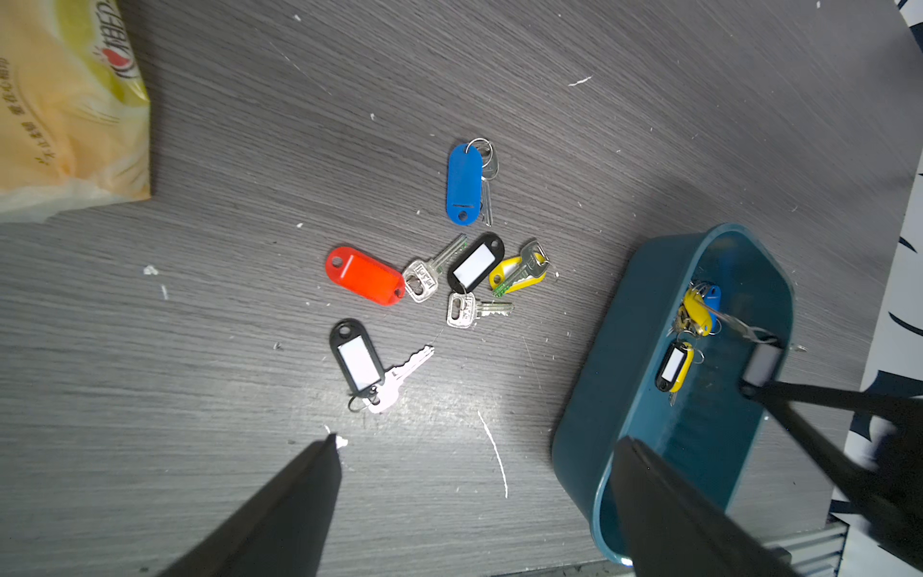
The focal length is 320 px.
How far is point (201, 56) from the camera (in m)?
0.158
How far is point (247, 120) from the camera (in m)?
0.168
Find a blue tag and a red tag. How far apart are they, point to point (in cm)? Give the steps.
Blue tag: at (466, 165), depth ≈ 21.0 cm
Red tag: at (354, 269), depth ≈ 19.3 cm
Offset in the image plane ≈ 9.3 cm
Depth offset = 21.0 − 19.3 = 1.7 cm
Straight-line distance = √(offset in the image plane² + depth offset²) = √(9.3² + 1.7²) = 9.5 cm
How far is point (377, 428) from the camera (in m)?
0.213
